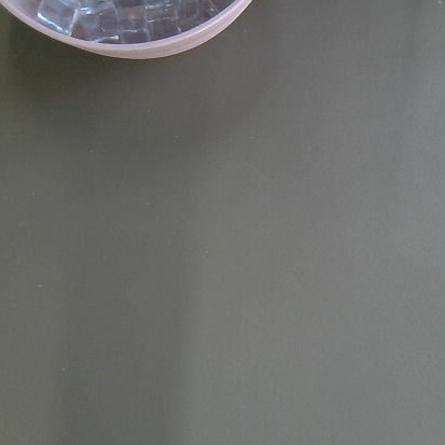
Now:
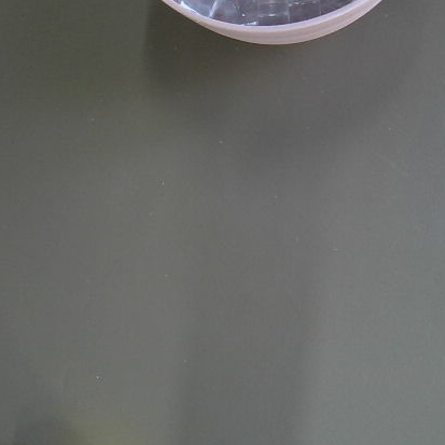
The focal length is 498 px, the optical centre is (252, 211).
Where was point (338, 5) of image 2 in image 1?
[195, 24]
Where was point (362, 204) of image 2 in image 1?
[230, 208]
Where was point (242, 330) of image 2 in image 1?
[120, 335]
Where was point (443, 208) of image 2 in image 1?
[302, 209]
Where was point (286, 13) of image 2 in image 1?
[144, 29]
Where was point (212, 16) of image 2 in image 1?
[71, 30]
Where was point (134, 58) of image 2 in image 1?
out of view
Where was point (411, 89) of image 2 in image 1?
[270, 101]
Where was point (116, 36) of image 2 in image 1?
out of view
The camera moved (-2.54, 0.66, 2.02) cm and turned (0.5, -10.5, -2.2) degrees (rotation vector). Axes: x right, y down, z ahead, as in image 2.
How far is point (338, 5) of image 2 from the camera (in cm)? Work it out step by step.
Same point in image 1: (195, 24)
Lens distortion: small
Corrected for the turn = (195, 24) rotated by (-0.5, 10.5, 2.2) degrees = (294, 29)
Shift in x = 294 - 338 = -44 px
Pixels from centre = 294 - 252 = 42 px
Depth = (focal length * move right - pixels from centre * move ahead) / shift = (498 * (-2.54) - 42 * 2.02) / (-44) = (-1264.92 - 84.84) / (-44) = -1349.76 / (-44) = 30.7 cm
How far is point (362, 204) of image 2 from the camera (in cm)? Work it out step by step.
Same point in image 1: (230, 208)
Lens distortion: small
Corrected for the turn = (230, 208) rotated by (-0.5, 10.5, 2.2) degrees = (322, 213)
Shift in x = 322 - 362 = -40 px
Pixels from centre = 322 - 252 = 70 px
Depth = (focal length * move right - pixels from centre * move ahead) / shift = (498 * (-2.54) - 70 * 2.02) / (-40) = (-1264.92 - 141.4) / (-40) = -1406.32 / (-40) = 35.2 cm
